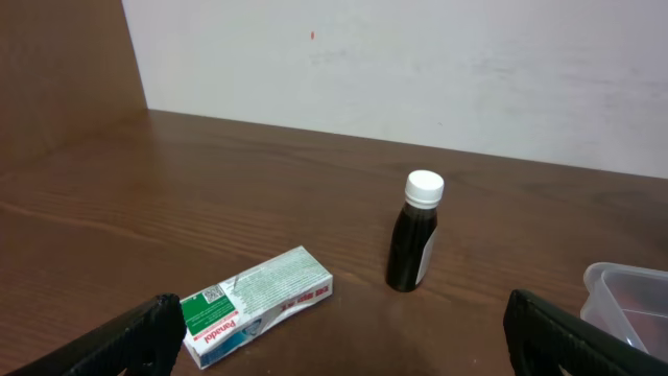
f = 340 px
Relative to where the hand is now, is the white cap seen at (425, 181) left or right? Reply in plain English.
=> Horizontally, the white cap seen at (425, 181) is offset from the gripper to the right.
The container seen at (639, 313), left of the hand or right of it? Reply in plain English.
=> To center on the container seen at (639, 313), the arm must translate right.
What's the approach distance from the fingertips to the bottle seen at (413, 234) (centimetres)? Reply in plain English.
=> The forward distance from the fingertips along the gripper's axis to the bottle seen at (413, 234) is 17.0 cm.
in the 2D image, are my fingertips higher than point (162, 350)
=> Yes.
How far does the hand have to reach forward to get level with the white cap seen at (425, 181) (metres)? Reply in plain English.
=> Along the gripper's pointing direction, the white cap seen at (425, 181) lies ahead of the fingertips by 0.177 m.
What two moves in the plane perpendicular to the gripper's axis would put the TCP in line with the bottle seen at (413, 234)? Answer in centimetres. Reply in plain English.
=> Aligning the claw with the bottle seen at (413, 234) in the tool frame takes 6.6 cm right and 8.9 cm down.
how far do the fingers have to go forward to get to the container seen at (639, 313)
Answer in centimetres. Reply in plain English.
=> The fingertips would draw level with the container seen at (639, 313) after a forward move of 9.4 cm.
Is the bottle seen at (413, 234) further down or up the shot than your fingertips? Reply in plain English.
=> In the shot, the bottle seen at (413, 234) appears further up.
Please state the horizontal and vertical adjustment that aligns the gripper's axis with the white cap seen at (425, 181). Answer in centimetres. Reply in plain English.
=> To line the gripper up with the white cap seen at (425, 181) in its own frame, it should move 7.2 cm right and 4.2 cm down.
